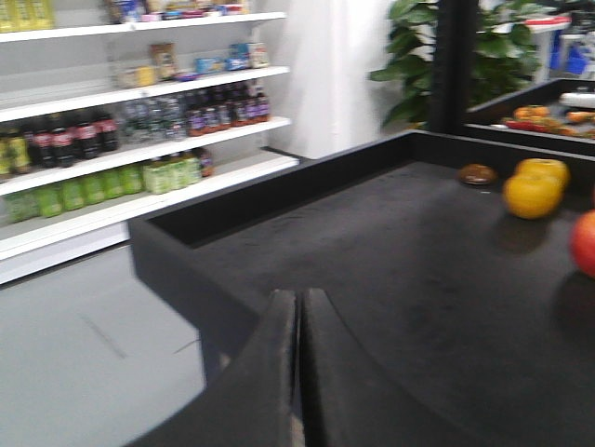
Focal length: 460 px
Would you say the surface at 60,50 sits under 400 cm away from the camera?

Yes

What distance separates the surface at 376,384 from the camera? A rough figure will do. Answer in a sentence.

I'd estimate 8 cm.

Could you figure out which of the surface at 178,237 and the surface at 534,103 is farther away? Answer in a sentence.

The surface at 534,103 lies farther out.

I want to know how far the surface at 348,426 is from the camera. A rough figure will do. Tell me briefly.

6 cm.

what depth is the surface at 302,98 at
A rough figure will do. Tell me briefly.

About 281 cm.

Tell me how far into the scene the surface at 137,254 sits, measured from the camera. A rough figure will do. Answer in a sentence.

That's 70 cm.

